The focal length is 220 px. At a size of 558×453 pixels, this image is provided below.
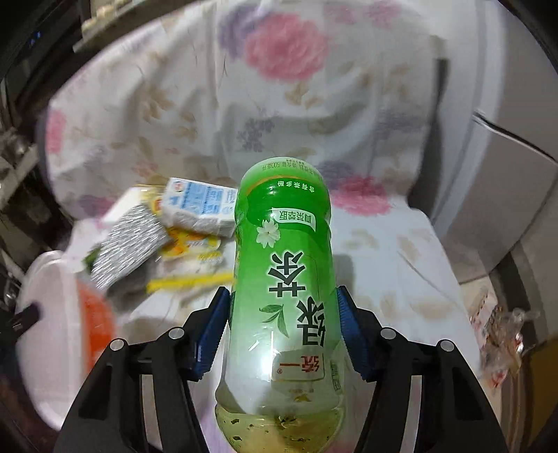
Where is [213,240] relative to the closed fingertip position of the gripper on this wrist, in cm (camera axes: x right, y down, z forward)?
(-8.7, -3.2, 13.5)

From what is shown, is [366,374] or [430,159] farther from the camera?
[430,159]

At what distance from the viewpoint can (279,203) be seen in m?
0.113

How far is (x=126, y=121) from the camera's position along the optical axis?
22.7cm

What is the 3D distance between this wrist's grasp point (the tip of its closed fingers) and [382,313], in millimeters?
124

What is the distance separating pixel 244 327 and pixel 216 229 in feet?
0.627

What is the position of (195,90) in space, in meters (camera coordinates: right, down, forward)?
(-0.115, -0.197, 0.222)

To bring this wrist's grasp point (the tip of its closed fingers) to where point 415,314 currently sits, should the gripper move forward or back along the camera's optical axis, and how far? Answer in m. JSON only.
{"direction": "forward", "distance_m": 0.050}

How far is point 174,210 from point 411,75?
35.5cm

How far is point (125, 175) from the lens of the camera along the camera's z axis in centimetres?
29.0

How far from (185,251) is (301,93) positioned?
0.245 metres

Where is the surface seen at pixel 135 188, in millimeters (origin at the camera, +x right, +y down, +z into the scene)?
(-259, -87, 309)

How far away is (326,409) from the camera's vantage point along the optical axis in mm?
64

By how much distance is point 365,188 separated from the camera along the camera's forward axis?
1.044 feet

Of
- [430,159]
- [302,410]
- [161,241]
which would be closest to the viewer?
[302,410]

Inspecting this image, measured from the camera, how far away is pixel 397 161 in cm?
27.5

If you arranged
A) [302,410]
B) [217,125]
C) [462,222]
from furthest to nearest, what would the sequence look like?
[462,222] → [217,125] → [302,410]

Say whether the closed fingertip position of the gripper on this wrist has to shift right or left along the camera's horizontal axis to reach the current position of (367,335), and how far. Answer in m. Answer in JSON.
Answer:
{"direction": "right", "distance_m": 0.034}

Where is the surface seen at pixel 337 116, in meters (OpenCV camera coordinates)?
(0.073, -0.159, 0.243)

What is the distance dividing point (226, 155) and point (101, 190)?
0.890 ft

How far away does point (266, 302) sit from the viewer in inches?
3.50

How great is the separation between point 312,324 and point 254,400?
40 mm

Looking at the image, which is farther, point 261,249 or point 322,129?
point 322,129

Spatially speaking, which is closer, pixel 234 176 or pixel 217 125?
pixel 217 125

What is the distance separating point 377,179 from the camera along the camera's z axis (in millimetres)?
304

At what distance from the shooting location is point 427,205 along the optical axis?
427mm

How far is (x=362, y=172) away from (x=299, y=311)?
0.897ft
